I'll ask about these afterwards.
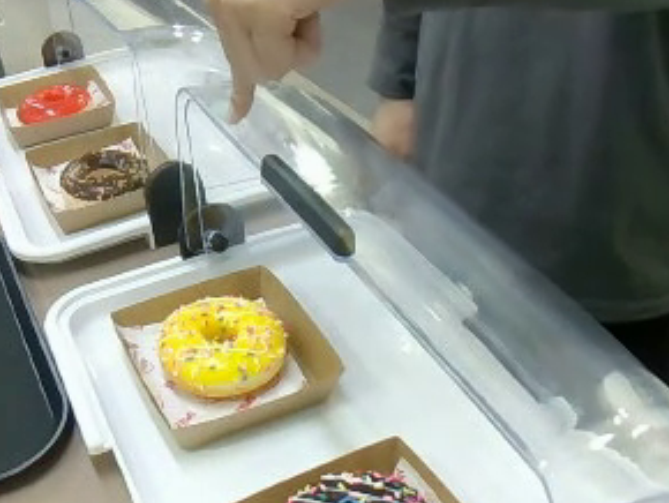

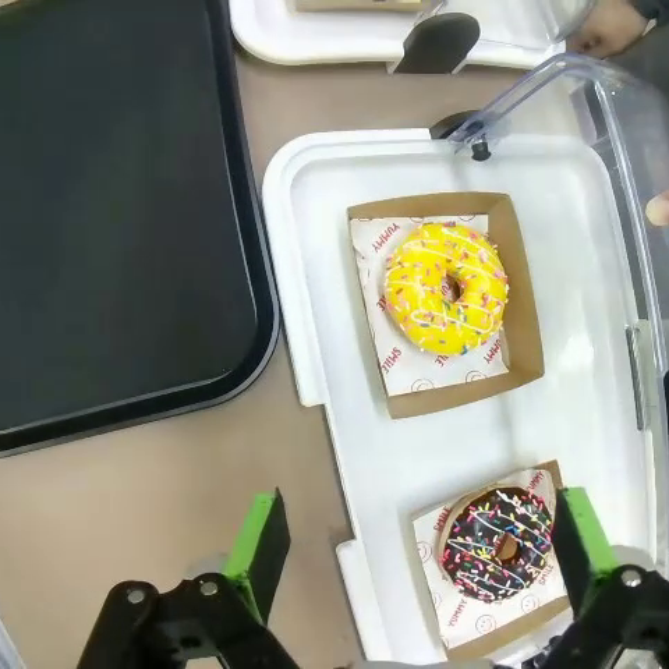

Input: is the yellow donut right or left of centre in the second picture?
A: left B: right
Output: B
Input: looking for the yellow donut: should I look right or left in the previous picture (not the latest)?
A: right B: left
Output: B
